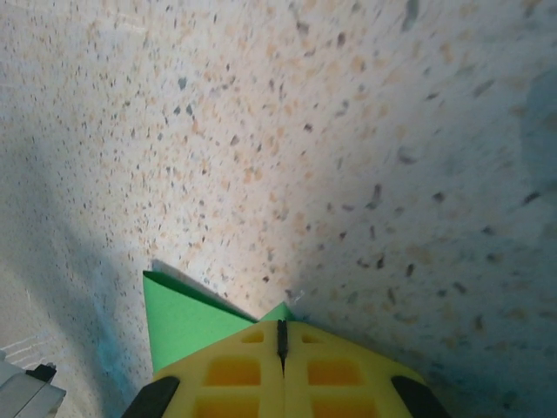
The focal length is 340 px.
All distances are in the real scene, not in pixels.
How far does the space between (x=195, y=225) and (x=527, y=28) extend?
0.099 meters

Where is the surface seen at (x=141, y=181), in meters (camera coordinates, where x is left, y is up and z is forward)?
(0.055, 0.012, 0.136)

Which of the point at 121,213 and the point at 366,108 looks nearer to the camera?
the point at 366,108

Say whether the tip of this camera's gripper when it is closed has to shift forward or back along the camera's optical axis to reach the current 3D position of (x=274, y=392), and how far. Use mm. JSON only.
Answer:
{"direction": "back", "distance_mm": 35}

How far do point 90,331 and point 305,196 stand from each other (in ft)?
0.629

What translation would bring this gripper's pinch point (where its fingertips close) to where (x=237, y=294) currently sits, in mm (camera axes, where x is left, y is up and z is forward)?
(15, 9, 15)

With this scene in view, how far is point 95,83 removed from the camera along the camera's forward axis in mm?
148

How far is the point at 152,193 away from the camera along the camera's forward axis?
132mm

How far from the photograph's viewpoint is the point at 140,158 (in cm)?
13.3

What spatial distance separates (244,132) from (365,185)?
3.9cm

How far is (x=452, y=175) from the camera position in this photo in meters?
0.061

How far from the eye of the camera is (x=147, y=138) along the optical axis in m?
0.127

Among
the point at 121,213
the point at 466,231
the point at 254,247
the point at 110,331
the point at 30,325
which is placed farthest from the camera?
the point at 30,325

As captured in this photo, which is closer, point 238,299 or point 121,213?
point 238,299

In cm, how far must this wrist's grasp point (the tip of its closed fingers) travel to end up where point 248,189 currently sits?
4.3

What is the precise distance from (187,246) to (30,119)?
175 millimetres

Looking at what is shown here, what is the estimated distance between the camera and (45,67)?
184mm

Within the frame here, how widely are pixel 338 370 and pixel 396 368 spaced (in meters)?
0.012

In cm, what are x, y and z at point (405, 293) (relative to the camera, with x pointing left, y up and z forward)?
(-2.6, -1.7, 7.1)

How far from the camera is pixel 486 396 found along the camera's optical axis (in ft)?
0.210

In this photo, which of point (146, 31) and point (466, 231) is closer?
point (466, 231)

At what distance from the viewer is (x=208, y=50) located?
0.098m

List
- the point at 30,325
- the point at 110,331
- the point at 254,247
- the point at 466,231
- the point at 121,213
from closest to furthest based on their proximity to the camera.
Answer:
1. the point at 466,231
2. the point at 254,247
3. the point at 121,213
4. the point at 110,331
5. the point at 30,325

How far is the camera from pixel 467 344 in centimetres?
6.5

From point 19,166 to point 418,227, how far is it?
293mm

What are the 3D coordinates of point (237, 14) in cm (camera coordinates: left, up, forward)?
(1.1, 5.2, 8.8)

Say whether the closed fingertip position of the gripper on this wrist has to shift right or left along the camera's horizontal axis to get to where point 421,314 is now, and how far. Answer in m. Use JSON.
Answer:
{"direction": "right", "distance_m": 0.028}
